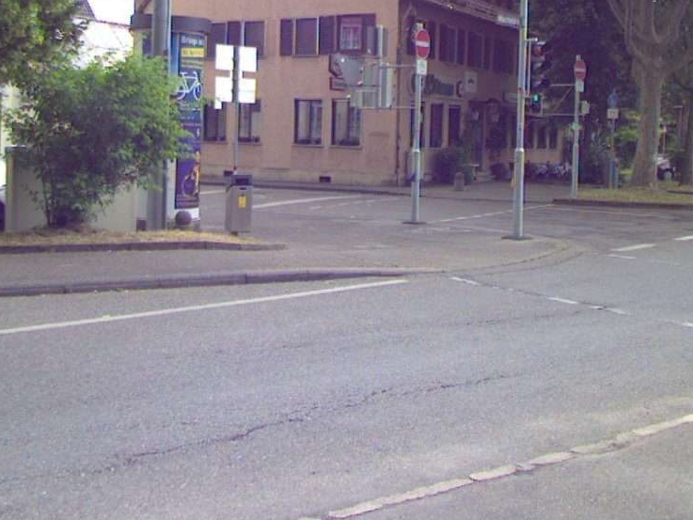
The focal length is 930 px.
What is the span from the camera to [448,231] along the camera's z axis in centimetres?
1633

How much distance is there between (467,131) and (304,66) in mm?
7487

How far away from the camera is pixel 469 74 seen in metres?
37.9

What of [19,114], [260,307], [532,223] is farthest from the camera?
[532,223]

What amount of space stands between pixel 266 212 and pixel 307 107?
54.9 ft

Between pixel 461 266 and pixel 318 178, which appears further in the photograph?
pixel 318 178

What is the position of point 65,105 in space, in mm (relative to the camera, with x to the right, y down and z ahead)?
(-3673, -1924, 11772)

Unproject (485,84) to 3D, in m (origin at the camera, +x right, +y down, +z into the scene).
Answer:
(5.93, -7.24, 39.40)

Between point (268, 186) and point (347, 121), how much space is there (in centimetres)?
1227

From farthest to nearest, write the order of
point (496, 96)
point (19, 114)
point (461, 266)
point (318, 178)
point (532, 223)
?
1. point (496, 96)
2. point (318, 178)
3. point (532, 223)
4. point (19, 114)
5. point (461, 266)

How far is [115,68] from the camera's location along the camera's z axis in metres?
11.5

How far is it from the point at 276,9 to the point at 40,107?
23.6m

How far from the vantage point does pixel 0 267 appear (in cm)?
905

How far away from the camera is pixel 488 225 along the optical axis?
57.0 ft

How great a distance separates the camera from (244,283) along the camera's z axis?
965 cm

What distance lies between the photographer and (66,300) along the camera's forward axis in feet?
27.3

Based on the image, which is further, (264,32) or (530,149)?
(530,149)

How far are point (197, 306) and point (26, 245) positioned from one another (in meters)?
3.30

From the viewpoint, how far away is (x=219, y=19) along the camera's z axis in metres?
35.7

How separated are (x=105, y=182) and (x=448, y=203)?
42.1 ft

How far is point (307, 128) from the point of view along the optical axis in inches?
1344

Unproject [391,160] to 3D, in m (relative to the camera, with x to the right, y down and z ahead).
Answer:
(1.57, -3.39, 32.53)

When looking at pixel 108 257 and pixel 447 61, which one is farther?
pixel 447 61
